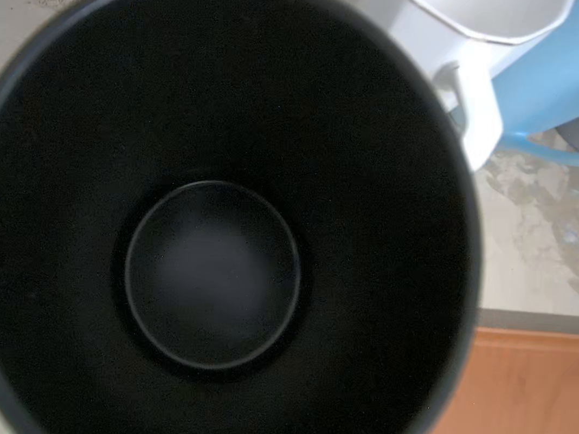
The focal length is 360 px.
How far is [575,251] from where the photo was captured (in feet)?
0.924

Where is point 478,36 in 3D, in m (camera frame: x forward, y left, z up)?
(0.148, -0.066, 0.060)

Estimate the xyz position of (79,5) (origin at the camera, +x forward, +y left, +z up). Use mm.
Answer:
(59, 36, 34)

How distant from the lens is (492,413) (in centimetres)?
22.5

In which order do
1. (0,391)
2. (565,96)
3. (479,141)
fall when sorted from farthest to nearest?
(565,96)
(479,141)
(0,391)

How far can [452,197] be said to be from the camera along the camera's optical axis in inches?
2.73

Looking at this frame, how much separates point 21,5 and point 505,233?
0.350 meters

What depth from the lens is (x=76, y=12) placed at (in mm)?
59

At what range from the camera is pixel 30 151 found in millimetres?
64

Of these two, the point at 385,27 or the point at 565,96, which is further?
the point at 565,96

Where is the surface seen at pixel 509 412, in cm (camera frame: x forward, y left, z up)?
(22.8, -12.3, -10.6)

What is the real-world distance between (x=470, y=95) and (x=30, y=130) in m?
0.147

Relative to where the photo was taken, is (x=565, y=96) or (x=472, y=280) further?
(x=565, y=96)

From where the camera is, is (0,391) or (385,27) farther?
(385,27)

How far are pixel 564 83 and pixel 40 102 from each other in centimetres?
24.5

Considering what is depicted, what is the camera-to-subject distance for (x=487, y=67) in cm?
16.0

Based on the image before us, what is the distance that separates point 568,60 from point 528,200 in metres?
0.100

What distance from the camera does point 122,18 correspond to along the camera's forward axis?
0.215 feet

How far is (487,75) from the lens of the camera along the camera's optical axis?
0.158m

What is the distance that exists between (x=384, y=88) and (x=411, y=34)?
0.094 metres

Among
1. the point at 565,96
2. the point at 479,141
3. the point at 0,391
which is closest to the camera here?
the point at 0,391

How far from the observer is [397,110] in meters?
0.076
